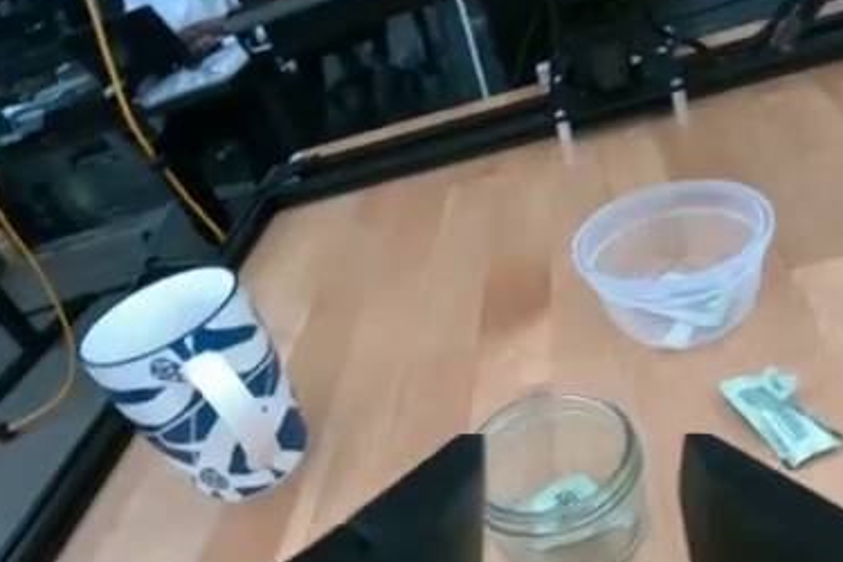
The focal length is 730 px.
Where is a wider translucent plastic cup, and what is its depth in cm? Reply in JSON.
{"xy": [673, 243], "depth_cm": 43.2}
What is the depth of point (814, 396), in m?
0.33
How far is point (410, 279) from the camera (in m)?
0.54
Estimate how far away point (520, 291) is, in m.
0.48
